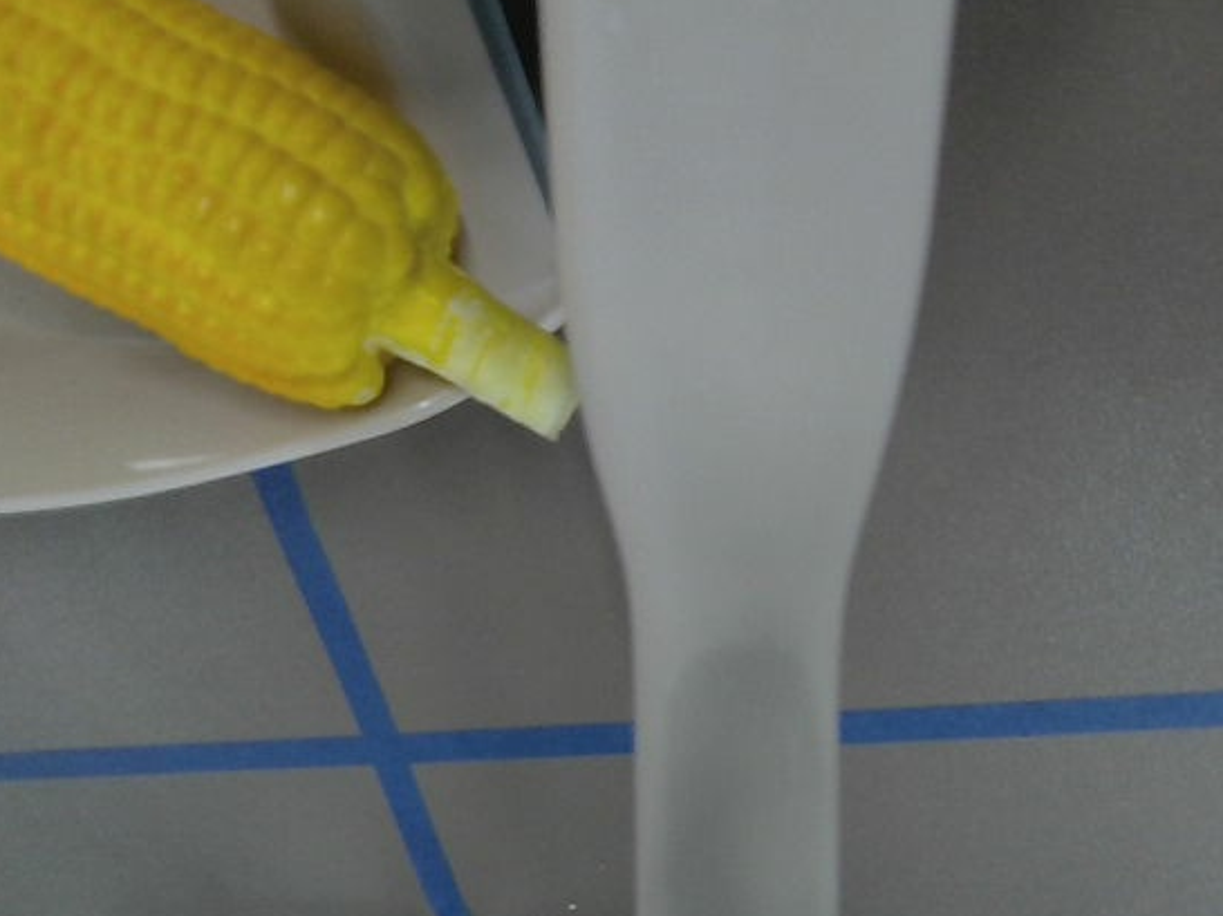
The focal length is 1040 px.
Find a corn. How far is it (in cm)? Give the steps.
Pixel: (135, 144)
Edges: (164, 336), (312, 60)
Apparent span = sqrt((312 - 164)^2 + (336 - 60)^2) = 313 px
True span ≈ 4.8 cm
Depth = focal length * true span / apparent span = 1040 * 4.8 / 313 = 15.9 cm
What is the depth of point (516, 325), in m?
0.161
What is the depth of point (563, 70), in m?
0.111
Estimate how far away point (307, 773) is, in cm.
27.2
